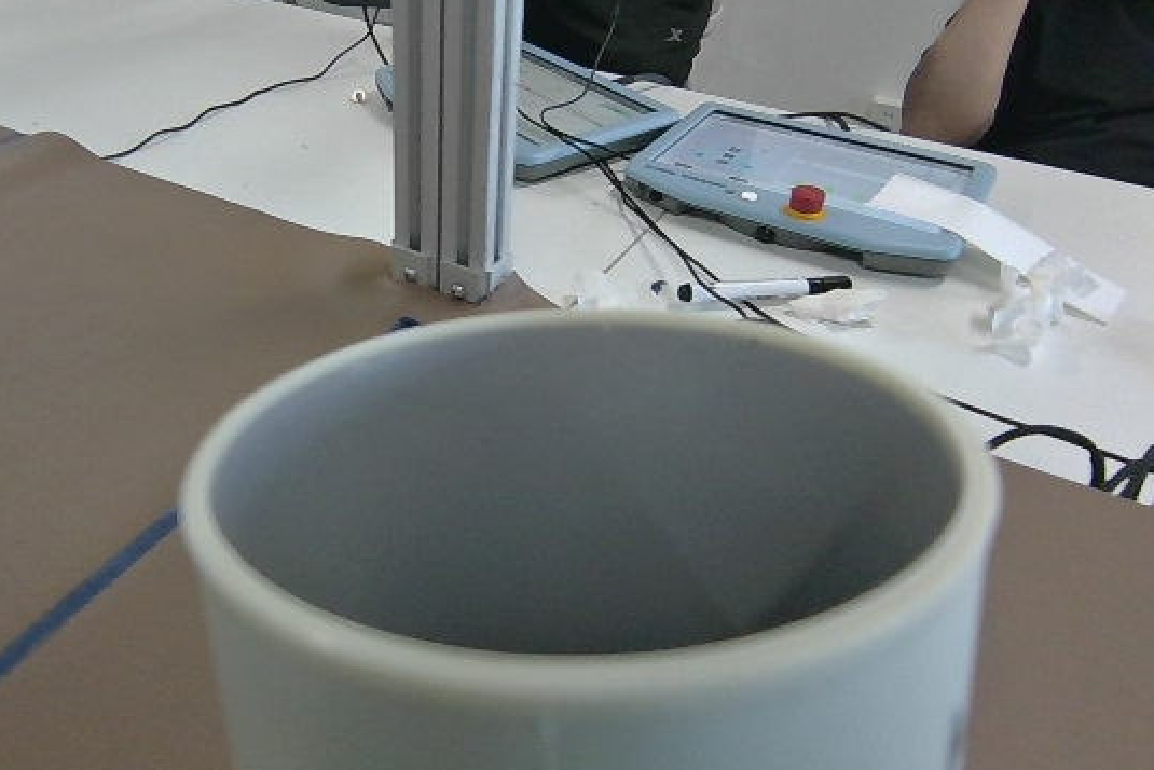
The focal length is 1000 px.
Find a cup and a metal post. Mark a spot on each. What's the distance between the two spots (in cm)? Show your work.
Cup: pixel (594, 564), depth ~ 12.4 cm
Metal post: pixel (460, 22), depth ~ 49.1 cm
Difference across the image ~ 17.0 cm
Depth difference = 49.1 - 12.4 = 36.7 cm
Distance = sqrt(difference across the image**2 + depth difference**2) = sqrt(17.0**2 + 36.7**2) = 40.4 cm
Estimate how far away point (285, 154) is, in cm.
101.2
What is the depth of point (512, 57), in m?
0.51
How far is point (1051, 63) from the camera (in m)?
1.24
